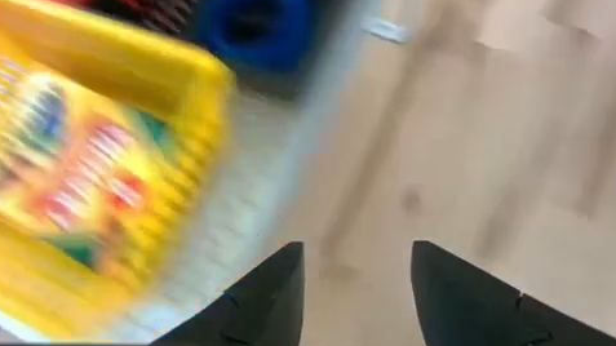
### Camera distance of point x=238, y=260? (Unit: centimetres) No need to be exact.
Roughly 19 cm.

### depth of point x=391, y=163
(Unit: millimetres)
334 mm from the camera.

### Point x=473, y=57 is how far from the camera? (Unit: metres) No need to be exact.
I'd say 0.35 m.

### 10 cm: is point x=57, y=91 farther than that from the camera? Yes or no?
yes

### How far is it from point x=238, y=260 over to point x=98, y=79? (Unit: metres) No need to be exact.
approx 0.11 m

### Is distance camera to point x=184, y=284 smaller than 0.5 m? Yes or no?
yes

